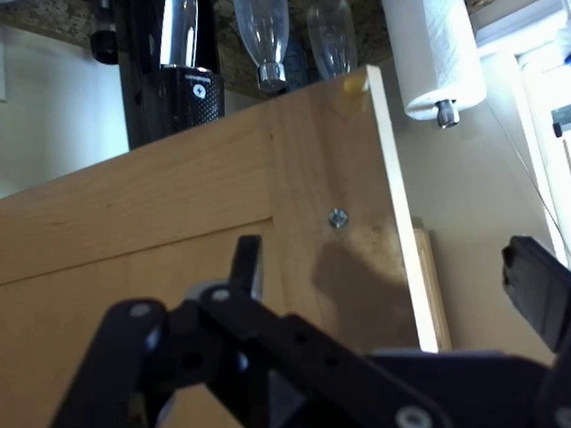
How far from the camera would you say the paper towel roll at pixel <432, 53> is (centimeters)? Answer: The depth is 75.0 centimetres.
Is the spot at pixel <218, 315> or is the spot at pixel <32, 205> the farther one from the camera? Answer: The spot at pixel <32, 205> is the more distant one.
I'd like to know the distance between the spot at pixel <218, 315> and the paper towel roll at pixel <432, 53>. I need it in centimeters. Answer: Approximately 75.4 centimetres.
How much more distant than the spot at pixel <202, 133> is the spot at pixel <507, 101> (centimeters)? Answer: Just about 62.8 centimetres.
